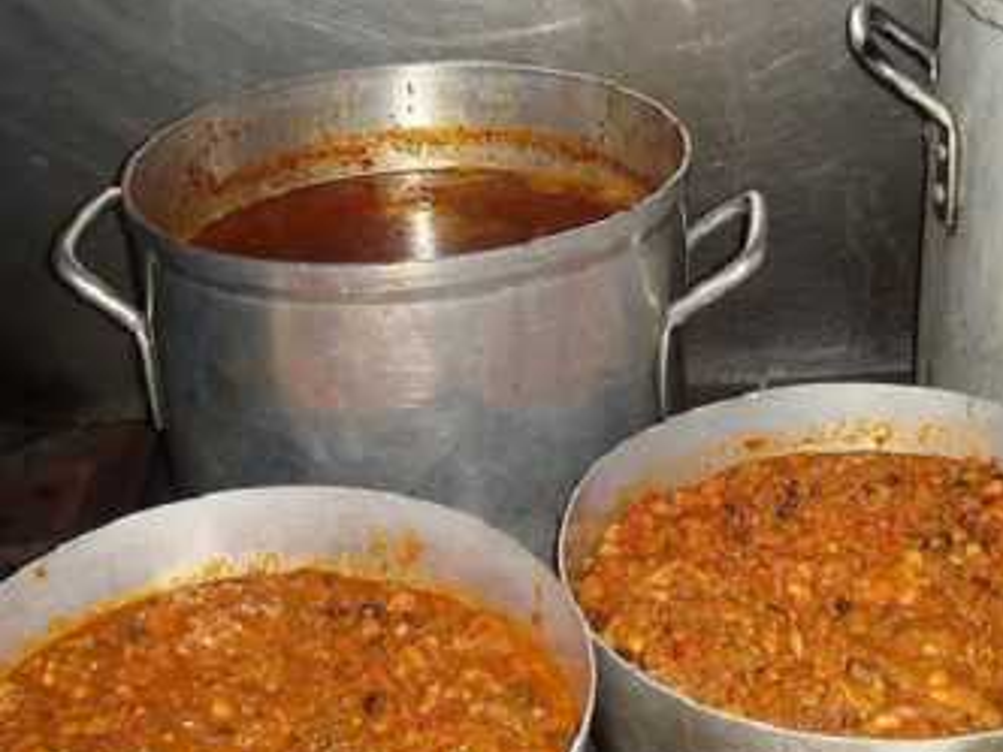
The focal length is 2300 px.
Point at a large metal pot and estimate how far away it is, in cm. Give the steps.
Pixel: (430, 324)
Endpoints: (86, 300), (756, 264)
Span in the image = sqrt((756 - 86)^2 + (300 - 264)^2) = 671 px
Physical span ≈ 43.1 cm
Distance = focal length * physical span / span in the image = 2300 * 43.1 / 671 = 147.7 cm
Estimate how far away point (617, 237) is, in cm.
145.2
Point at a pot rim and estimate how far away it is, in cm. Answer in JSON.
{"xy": [859, 744], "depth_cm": 123.0}
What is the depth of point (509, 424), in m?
1.481
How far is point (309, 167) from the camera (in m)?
1.658
